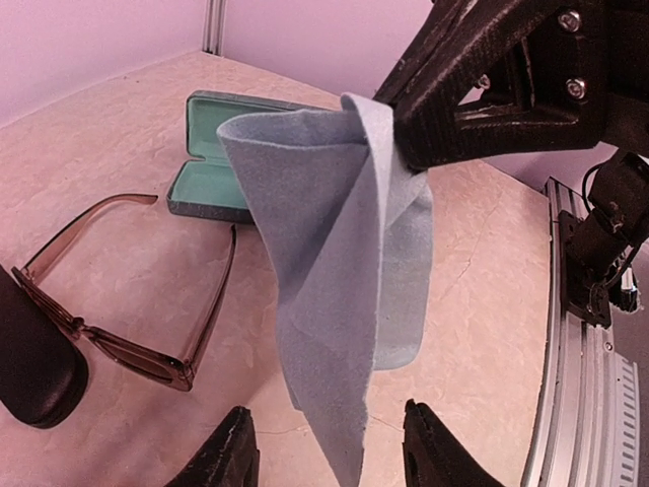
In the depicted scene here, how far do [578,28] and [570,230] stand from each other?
426 mm

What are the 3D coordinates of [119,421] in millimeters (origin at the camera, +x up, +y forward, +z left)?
(-104, 169, 121)

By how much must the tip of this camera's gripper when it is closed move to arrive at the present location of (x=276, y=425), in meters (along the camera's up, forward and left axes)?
(-0.056, 0.098, 0.030)

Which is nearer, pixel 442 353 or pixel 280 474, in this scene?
pixel 280 474

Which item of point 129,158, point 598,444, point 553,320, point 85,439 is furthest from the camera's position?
point 129,158

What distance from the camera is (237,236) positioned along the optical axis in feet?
0.961

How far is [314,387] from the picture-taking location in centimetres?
9.8

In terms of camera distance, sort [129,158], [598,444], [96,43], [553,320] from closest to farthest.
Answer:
[598,444]
[553,320]
[129,158]
[96,43]

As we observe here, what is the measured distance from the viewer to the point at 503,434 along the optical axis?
0.679 ft

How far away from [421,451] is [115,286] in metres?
0.239

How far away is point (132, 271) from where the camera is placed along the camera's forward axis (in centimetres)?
24.6

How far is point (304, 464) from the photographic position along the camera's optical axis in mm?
178

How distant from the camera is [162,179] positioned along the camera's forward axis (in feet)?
1.079

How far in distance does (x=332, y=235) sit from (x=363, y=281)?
0.013 m

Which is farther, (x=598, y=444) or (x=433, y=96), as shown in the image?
(x=598, y=444)

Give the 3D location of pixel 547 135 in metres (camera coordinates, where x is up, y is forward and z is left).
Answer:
(0.031, 0.086, -0.063)

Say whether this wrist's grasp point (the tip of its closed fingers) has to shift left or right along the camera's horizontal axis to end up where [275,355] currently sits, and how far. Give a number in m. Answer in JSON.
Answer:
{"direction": "left", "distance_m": 0.034}

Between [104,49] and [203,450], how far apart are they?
2.165ft

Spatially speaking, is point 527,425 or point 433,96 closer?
point 433,96

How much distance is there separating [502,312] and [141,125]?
1.498ft

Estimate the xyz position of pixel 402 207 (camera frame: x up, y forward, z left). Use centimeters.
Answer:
(0.9, 8.4, -1.8)

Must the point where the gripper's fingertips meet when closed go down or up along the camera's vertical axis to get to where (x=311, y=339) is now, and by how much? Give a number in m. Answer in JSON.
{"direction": "up", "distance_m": 0.025}

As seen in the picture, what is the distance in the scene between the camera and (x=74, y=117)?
387 mm

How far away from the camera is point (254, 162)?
3.15 inches

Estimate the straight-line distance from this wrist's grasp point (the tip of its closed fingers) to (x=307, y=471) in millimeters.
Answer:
113

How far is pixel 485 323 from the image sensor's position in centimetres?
27.8

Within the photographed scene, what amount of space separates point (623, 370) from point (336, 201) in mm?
371
